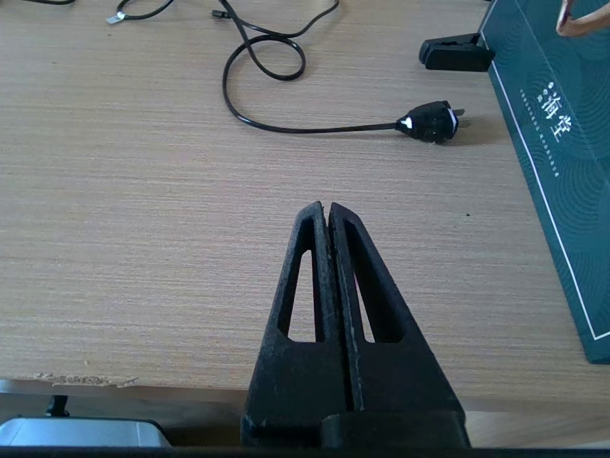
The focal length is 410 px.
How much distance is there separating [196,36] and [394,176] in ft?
0.748

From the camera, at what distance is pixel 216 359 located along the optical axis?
228mm

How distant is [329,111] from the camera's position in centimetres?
33.3

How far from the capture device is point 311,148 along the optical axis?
31.3cm

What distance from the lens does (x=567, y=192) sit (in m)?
0.267

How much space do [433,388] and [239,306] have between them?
0.185 meters

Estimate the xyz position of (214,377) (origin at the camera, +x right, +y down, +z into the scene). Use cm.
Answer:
(-5.0, 8.1, 22.3)

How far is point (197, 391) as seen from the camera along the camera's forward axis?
223mm

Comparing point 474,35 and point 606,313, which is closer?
point 606,313

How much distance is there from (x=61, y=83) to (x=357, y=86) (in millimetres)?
248

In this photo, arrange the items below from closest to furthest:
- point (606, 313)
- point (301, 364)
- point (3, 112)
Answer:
point (301, 364), point (606, 313), point (3, 112)

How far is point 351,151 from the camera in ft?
1.028

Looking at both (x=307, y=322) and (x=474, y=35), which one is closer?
(x=307, y=322)

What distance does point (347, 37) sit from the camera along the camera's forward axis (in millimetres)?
385

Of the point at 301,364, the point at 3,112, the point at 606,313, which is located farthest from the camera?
the point at 3,112

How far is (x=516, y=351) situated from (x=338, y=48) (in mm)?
286

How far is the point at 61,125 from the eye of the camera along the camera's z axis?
1.026ft

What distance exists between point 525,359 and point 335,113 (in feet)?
0.714

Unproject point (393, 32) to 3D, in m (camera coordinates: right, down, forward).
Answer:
(0.083, -0.186, 0.391)

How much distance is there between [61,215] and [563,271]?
1.085 ft

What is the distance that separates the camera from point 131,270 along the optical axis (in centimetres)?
25.3

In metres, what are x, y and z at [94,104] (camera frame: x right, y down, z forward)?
(-0.170, -0.101, 0.326)
